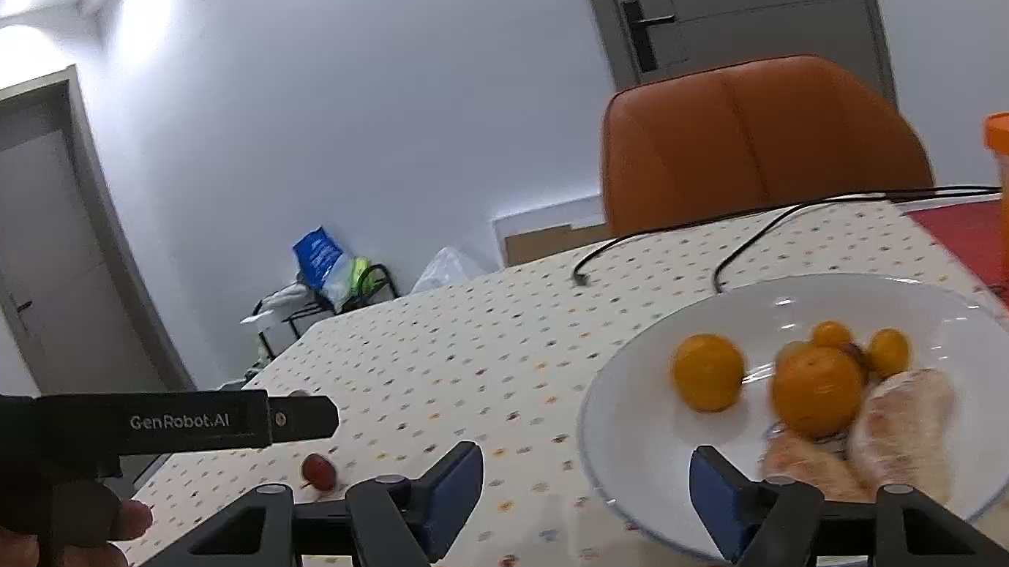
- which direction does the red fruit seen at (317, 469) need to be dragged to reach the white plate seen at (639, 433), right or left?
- right
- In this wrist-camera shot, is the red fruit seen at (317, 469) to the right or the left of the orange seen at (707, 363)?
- left
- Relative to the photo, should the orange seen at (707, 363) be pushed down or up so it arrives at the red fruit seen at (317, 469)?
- down
